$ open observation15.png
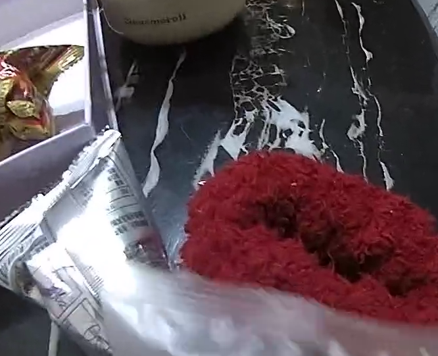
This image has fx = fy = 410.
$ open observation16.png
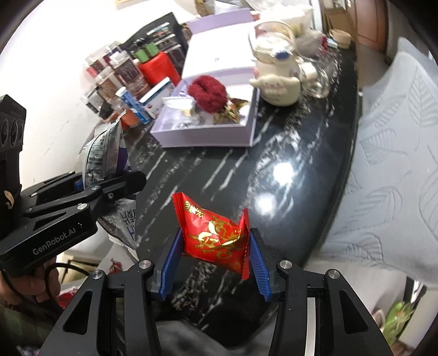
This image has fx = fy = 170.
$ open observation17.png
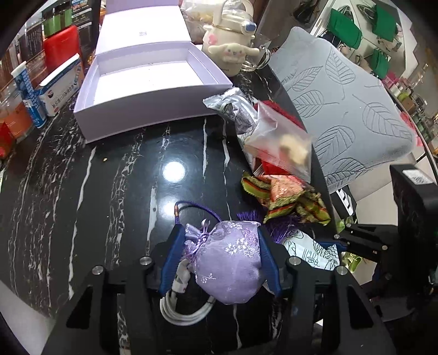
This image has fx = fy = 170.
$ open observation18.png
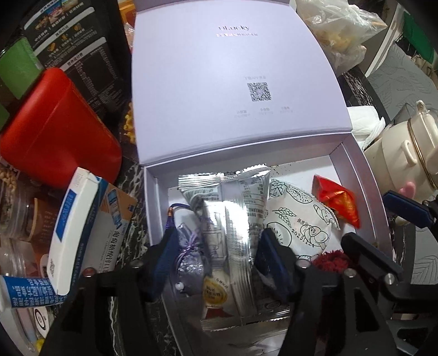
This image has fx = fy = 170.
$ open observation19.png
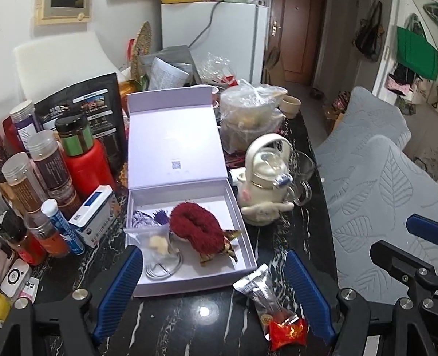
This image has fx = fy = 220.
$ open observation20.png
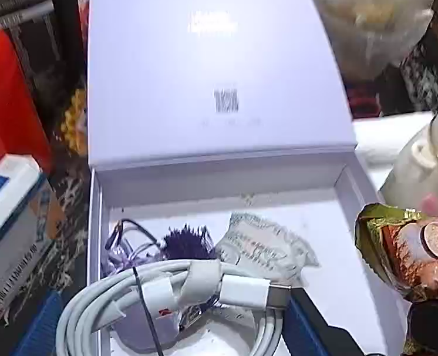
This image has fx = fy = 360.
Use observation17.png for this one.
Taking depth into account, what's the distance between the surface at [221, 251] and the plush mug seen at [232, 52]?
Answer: Approximately 31.9 centimeters.
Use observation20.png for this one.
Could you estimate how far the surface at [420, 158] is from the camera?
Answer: 22.1 centimeters from the camera.
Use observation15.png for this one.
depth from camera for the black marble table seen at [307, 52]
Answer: Roughly 24.6 centimeters from the viewpoint.
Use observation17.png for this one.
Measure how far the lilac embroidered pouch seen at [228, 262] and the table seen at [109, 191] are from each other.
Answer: That's roughly 15.2 centimeters.
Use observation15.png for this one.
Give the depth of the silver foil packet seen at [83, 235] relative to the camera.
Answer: About 11.0 centimeters from the camera.
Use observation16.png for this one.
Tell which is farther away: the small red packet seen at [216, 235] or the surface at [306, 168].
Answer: The surface at [306, 168], by depth.
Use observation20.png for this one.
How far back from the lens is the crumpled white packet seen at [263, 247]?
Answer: 24.3 centimeters from the camera.
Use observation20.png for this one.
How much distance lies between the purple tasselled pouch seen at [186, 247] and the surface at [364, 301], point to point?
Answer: Straight line: 15.4 centimeters.
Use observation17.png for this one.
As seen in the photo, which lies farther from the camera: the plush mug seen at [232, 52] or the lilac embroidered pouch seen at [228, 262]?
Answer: The plush mug is the farther one.
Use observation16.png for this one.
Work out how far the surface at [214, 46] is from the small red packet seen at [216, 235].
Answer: It's about 53.6 centimeters.
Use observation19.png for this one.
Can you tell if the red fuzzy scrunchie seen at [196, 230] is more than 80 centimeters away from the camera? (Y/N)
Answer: N
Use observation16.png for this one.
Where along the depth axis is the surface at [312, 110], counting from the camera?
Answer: Depth: 30.2 centimeters.
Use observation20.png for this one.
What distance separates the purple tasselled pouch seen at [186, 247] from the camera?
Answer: Approximately 26.1 centimeters.
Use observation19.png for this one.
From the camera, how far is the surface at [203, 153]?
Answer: Depth: 51.9 centimeters.
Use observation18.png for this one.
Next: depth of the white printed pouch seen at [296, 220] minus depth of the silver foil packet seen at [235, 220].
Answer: Depth difference is 3.2 centimeters.
